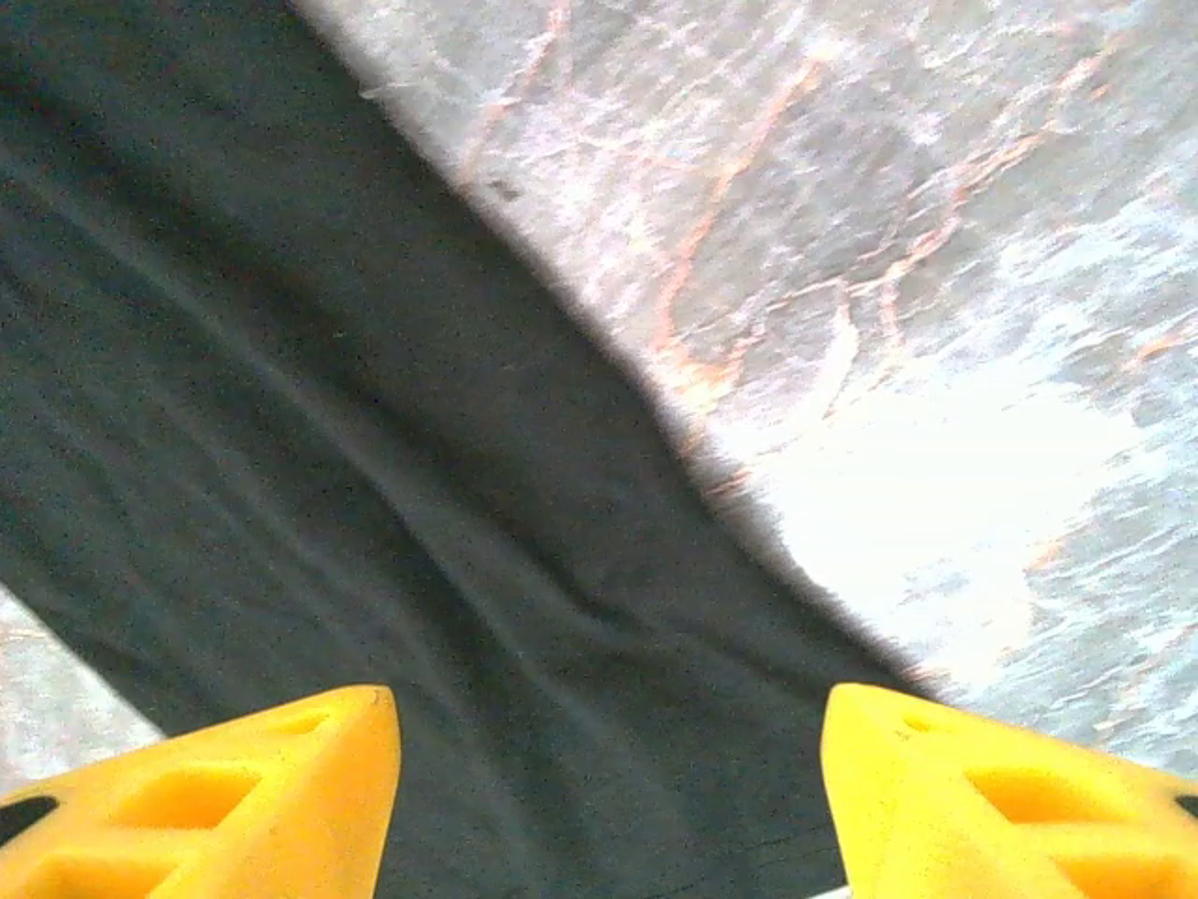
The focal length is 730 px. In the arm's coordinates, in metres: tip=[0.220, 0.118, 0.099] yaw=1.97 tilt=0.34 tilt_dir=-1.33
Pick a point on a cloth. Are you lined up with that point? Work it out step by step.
Cloth: pixel (319, 444)
Where the gripper would land: (735, 455)
Offset right in the image ≈ -0.116 m
Offset up in the image ≈ -0.012 m
Image right, in the arm's axes = (cos(yaw), sin(yaw)) = (cos(1.97), sin(1.97)) = (-0.389, 0.921)
Image up, in the arm's axes = (-sin(yaw), cos(yaw)) = (-0.921, -0.389)
Move = offset right · image right + offset up · image up = -0.116 · (-0.389, 0.921) + (-0.012) · (-0.921, -0.389) = (0.056, -0.102) m
Goal = tip + move = (0.220, 0.118) + (0.056, -0.102) = (0.276, 0.016) m
Length of the move = √(0.056² + (-0.102)²) = 0.116 m
Lined up (within 0.02 m)? 0.116 ≥ 0.02, so no
